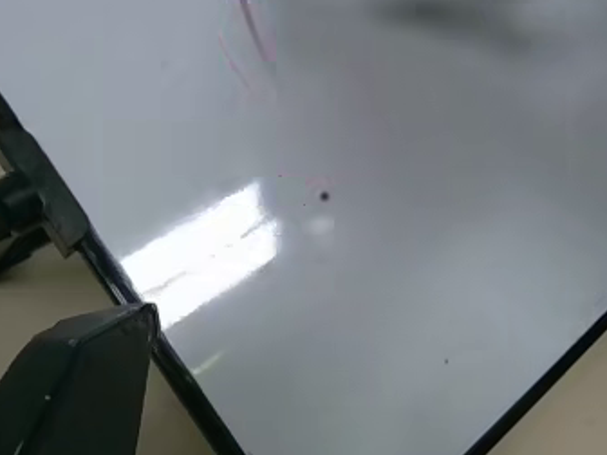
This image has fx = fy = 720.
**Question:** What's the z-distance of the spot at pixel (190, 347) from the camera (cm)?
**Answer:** In this image, the depth of the spot at pixel (190, 347) is roughly 17.2 centimeters.

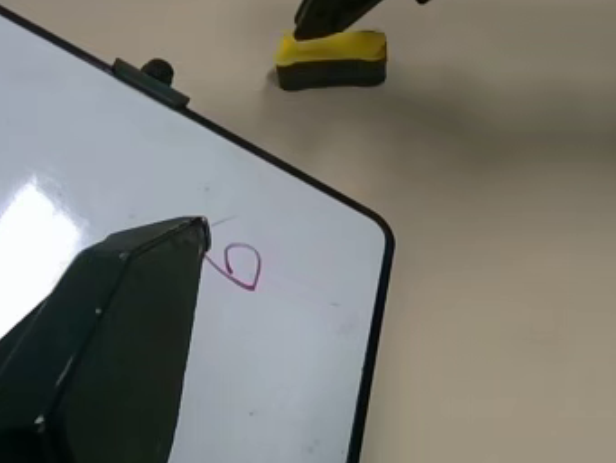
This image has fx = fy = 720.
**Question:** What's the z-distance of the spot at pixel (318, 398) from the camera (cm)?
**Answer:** In this image, the depth of the spot at pixel (318, 398) is roughly 25.8 centimeters.

